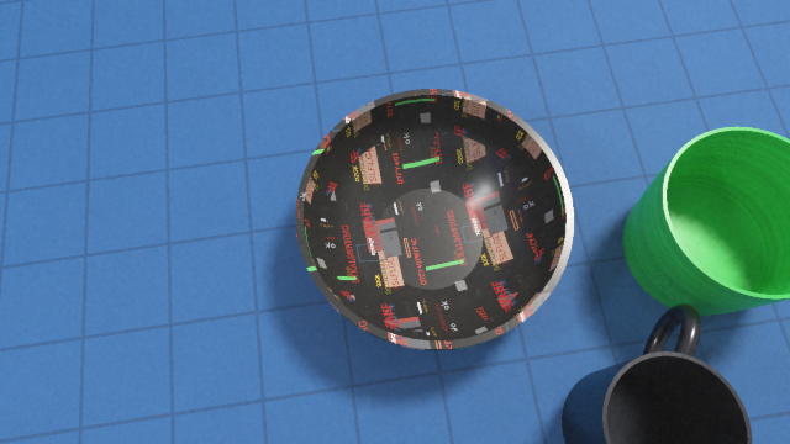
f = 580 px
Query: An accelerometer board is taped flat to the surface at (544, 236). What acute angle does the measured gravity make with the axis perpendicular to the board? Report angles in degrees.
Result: about 60 degrees
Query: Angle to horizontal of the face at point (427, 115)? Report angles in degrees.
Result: about 69 degrees
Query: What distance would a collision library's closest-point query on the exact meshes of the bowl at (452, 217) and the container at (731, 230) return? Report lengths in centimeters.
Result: about 4.4 centimetres
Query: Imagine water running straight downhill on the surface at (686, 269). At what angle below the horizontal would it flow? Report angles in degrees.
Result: about 88 degrees
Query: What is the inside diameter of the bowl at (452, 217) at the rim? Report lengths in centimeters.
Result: about 15.4 centimetres
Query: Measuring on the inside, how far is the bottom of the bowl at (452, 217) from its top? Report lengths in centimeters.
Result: about 5.4 centimetres
